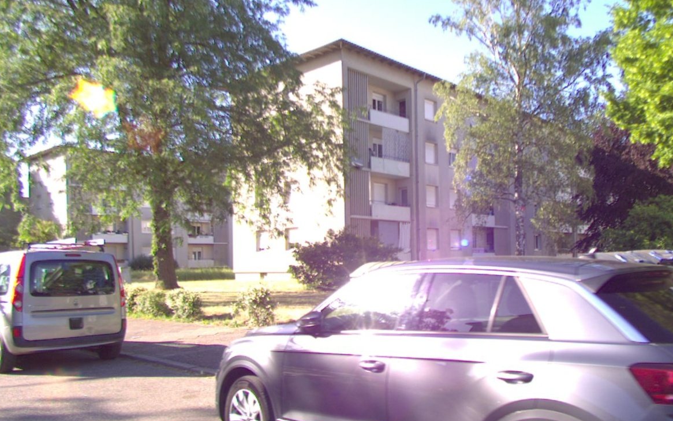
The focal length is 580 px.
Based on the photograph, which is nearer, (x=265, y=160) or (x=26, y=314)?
(x=26, y=314)

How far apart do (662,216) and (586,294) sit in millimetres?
23883

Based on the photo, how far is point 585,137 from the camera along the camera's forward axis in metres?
25.0

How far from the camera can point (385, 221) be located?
34.7m

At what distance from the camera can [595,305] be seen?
255 cm

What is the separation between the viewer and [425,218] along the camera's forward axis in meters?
37.0

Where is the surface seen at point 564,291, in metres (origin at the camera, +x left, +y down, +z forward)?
(-1.11, 0.38, 2.69)

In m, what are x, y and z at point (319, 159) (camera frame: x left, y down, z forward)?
(0.77, -2.57, 30.68)

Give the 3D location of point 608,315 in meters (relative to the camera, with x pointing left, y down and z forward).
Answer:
(-1.25, 0.46, 2.48)

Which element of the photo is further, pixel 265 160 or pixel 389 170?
pixel 389 170

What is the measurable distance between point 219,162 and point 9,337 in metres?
12.3

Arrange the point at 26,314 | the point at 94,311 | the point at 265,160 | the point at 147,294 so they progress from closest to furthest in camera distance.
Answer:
the point at 26,314 → the point at 94,311 → the point at 147,294 → the point at 265,160

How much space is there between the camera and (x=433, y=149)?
38.4m

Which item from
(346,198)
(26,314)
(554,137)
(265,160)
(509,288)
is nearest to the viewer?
(509,288)

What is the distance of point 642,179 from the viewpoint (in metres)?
36.5

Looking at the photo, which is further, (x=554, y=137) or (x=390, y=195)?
(x=390, y=195)

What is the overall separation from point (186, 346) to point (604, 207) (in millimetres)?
35886

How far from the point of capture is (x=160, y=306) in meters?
16.2

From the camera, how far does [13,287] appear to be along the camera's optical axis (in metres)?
8.85

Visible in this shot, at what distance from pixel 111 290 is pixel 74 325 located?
0.77 meters

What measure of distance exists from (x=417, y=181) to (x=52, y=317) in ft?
95.6

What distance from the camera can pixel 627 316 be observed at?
2.44 meters

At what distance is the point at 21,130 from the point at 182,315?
876cm
